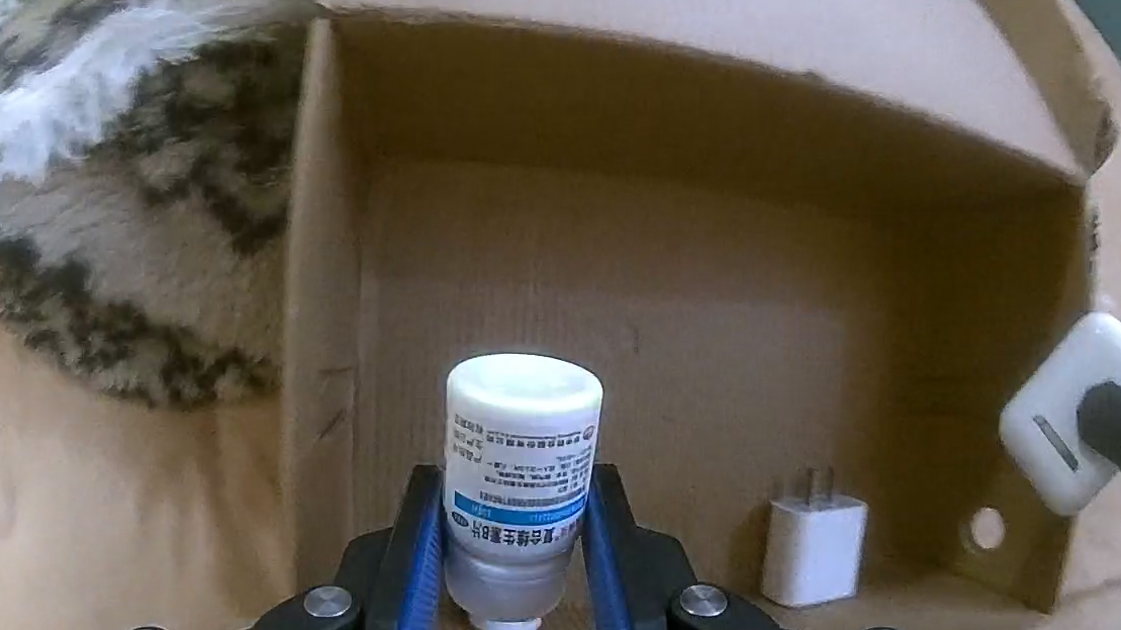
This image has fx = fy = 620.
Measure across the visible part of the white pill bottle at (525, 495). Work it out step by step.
True size ≈ 2.5 cm
Opposite edges: (442, 488), (586, 501)
Size in the image = sqrt((586 - 442)^2 + (501 - 488)^2) = 145 px
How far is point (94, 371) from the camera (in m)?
0.208
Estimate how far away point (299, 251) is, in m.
0.119
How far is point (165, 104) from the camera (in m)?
0.165
